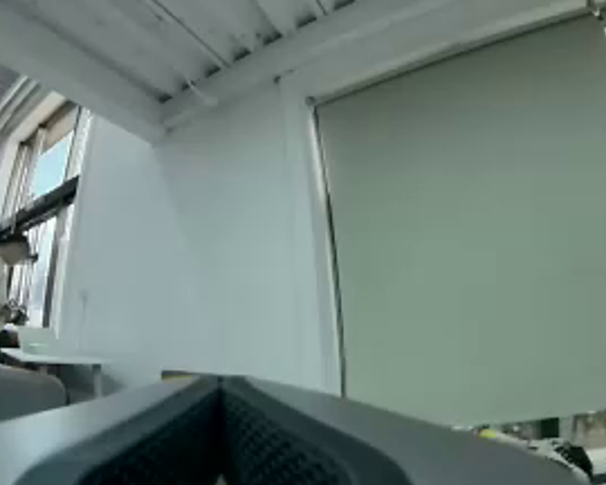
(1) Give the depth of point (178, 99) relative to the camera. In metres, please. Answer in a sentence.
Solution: The z-distance from the camera to point (178, 99) is 2.24 m.
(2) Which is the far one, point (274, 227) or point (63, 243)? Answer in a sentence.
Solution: Between point (274, 227) and point (63, 243), the object deeper in the scene is point (63, 243).
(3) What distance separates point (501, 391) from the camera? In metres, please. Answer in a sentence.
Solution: From where the picture was taken, point (501, 391) is about 1.37 m away.
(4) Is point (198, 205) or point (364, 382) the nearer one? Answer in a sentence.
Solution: Measured from the camera, the closer of point (198, 205) and point (364, 382) is point (364, 382).
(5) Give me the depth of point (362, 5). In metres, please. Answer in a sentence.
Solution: The distance from the camera to point (362, 5) is 1.72 m.
